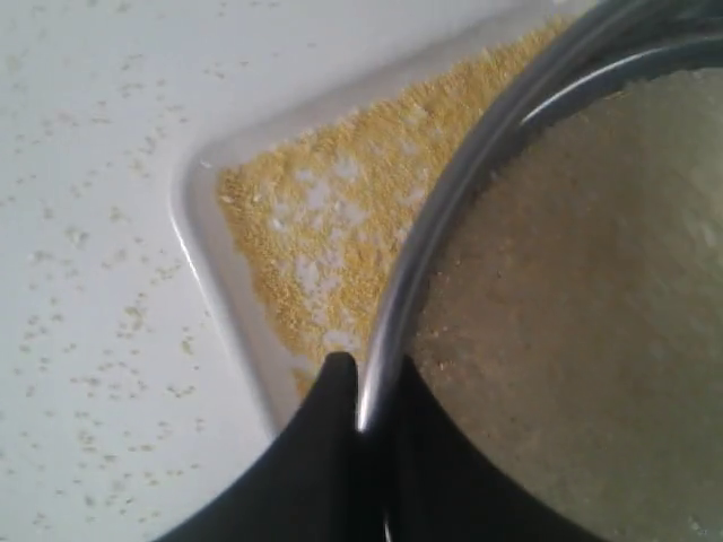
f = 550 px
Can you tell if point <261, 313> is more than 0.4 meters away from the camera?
nope
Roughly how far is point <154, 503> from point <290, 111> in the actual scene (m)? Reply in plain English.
Straight line: 0.154 meters.
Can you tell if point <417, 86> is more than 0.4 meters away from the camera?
nope
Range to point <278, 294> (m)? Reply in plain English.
0.213 meters, roughly.
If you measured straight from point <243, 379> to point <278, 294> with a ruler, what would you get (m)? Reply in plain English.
~0.034 meters
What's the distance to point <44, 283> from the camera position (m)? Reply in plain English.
That's 0.207 meters.
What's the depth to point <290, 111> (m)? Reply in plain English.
It's about 0.214 meters away.
